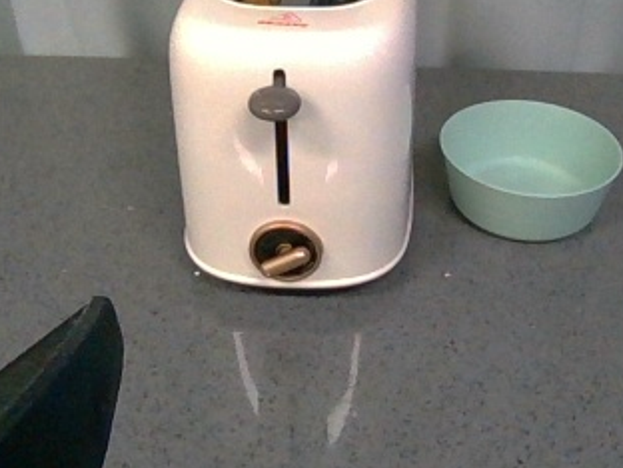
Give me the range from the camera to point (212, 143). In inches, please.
16.0 inches
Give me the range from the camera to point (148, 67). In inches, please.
28.8 inches
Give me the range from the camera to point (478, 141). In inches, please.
22.3 inches
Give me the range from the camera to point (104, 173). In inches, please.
22.9 inches
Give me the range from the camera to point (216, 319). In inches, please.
18.0 inches
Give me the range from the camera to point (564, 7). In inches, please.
26.7 inches
